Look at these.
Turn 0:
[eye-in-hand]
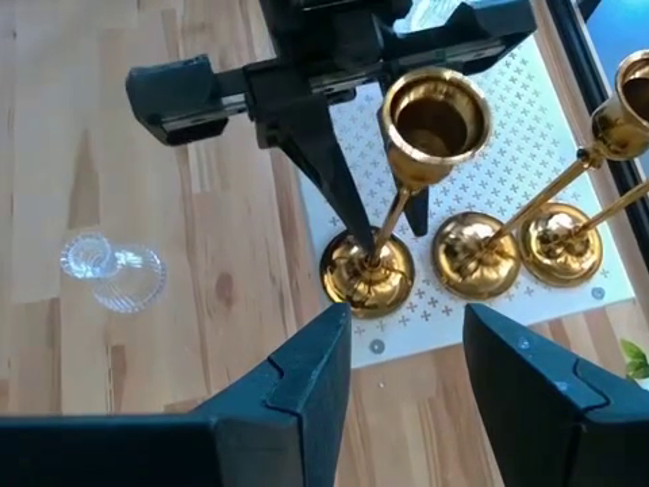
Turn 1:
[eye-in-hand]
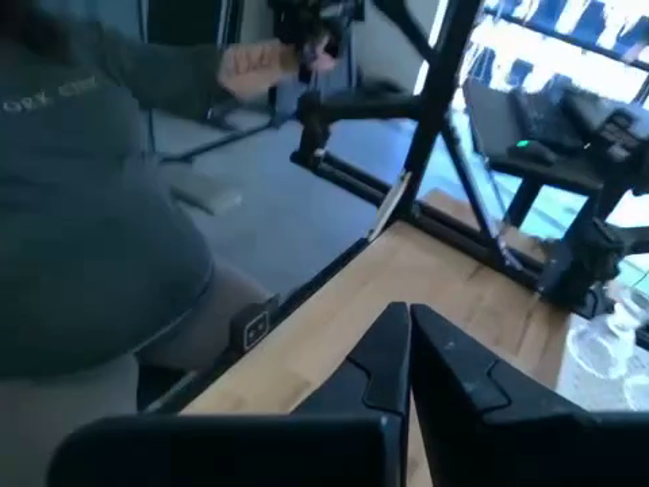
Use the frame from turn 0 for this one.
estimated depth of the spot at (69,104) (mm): 520
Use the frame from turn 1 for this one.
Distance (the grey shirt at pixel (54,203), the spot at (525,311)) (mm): 764
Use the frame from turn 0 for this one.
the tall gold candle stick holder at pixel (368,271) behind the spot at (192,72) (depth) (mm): 119
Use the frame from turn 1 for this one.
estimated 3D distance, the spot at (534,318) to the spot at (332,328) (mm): 363
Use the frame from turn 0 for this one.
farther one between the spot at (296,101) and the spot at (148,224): spot at (148,224)
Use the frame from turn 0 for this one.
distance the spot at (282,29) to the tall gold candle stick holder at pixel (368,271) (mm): 163
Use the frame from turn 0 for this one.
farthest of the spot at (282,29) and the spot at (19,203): spot at (19,203)
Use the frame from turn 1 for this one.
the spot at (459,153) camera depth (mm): 766
